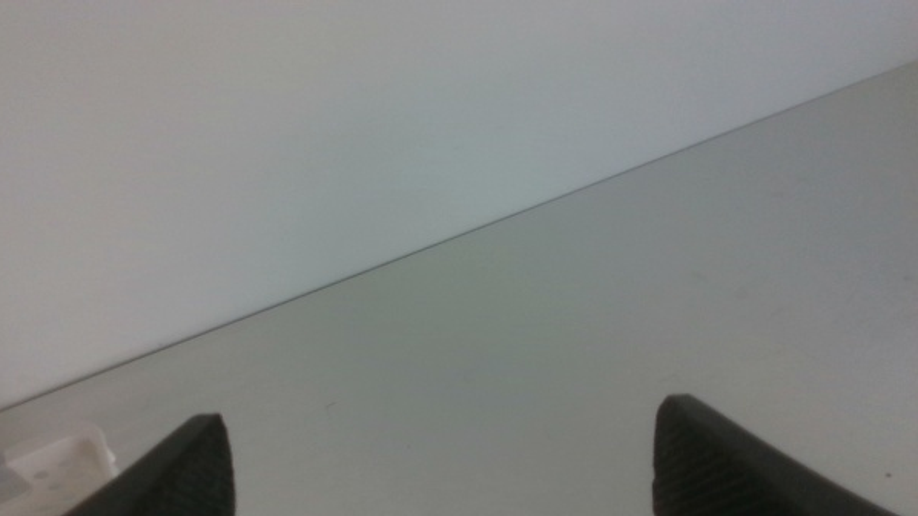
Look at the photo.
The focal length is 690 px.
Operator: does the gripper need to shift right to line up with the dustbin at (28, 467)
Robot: No
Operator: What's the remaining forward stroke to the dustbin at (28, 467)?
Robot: Around 24.3 centimeters
